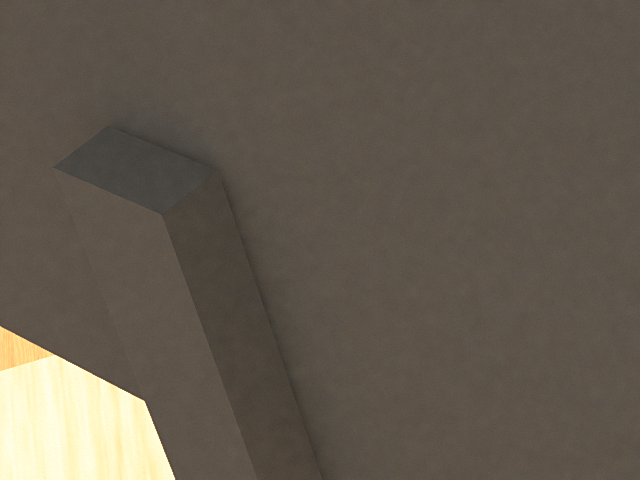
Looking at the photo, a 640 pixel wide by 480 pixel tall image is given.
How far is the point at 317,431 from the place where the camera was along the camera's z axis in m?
0.790

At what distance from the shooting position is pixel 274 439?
78.2 centimetres

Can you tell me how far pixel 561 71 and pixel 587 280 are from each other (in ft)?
0.236

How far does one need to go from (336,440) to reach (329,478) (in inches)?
1.06

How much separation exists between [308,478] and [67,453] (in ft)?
0.970

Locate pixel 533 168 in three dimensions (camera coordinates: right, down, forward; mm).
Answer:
(56, -19, 603)

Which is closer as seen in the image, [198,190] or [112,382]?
[198,190]

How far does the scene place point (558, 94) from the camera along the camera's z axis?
576 mm

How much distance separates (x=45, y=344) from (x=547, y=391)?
31.0cm

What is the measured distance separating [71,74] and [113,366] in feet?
0.529

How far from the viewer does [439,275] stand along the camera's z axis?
0.670m

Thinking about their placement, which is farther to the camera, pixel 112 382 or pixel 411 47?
pixel 112 382

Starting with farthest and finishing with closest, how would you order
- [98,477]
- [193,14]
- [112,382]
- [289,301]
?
[98,477]
[112,382]
[289,301]
[193,14]

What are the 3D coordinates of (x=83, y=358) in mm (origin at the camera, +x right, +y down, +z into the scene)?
(-93, 47, 900)

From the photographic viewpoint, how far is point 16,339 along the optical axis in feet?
7.302

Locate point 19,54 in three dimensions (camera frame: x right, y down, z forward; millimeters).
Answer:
(-103, -63, 779)

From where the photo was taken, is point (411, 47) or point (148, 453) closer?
point (411, 47)

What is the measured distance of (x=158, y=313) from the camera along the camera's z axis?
0.759 meters

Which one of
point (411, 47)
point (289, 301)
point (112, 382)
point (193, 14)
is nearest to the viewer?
point (411, 47)

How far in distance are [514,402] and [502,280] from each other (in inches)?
2.05

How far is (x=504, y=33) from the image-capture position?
1.891ft

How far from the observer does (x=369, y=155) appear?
65.7cm

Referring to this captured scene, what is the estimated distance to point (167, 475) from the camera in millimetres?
1044
